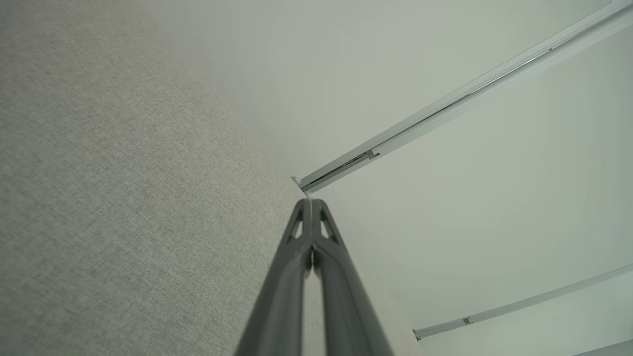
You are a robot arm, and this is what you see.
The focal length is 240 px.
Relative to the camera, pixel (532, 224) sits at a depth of 853 mm.
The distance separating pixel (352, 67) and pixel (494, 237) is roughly 801 mm.
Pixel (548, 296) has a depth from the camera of 1042 mm.
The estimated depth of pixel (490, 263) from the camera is 962 mm.
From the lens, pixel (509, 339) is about 1227 mm away.
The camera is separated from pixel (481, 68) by 609 mm.
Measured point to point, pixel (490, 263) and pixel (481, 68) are 756 mm apart.
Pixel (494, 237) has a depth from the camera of 892 mm.
